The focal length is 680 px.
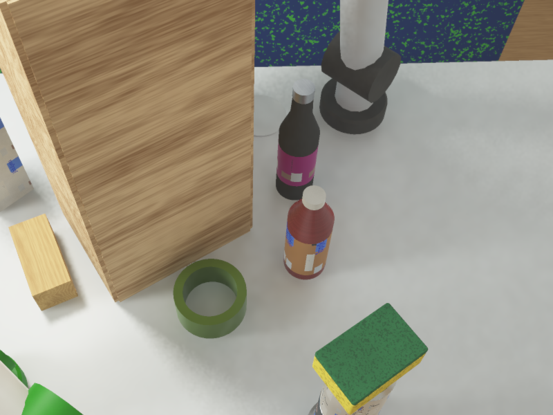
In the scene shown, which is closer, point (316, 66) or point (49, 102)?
point (49, 102)

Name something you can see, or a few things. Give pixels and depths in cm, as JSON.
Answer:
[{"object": "bottle", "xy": [308, 234], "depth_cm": 90.4}, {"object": "sponge", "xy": [368, 357], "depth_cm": 62.0}]

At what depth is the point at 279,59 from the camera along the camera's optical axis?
1.602 metres

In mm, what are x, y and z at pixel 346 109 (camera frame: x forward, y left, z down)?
(1147, -119, -165)

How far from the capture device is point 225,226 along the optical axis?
0.995 meters

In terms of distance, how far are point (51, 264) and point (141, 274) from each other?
0.127m

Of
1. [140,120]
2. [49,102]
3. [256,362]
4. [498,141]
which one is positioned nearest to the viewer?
[49,102]

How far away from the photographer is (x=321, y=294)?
3.276ft

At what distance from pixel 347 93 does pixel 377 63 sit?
8.7cm

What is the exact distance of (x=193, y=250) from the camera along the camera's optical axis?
992 mm

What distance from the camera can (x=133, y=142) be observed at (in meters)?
0.731

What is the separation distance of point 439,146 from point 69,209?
619 millimetres

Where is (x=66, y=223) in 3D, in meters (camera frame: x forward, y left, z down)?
(1.049, 0.324, 0.024)

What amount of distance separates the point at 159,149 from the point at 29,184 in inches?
15.51

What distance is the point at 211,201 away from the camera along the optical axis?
918 millimetres

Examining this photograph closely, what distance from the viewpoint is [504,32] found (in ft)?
5.181

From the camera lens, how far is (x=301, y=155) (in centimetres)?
98.6

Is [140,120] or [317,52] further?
[317,52]
